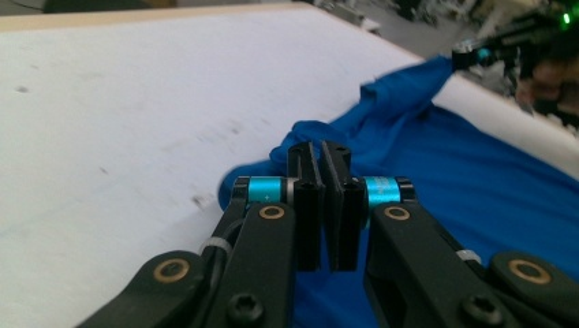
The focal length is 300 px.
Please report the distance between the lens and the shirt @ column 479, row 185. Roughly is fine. approximately 26 cm
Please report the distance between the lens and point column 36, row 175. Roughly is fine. approximately 16 cm
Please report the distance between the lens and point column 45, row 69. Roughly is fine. approximately 23 cm
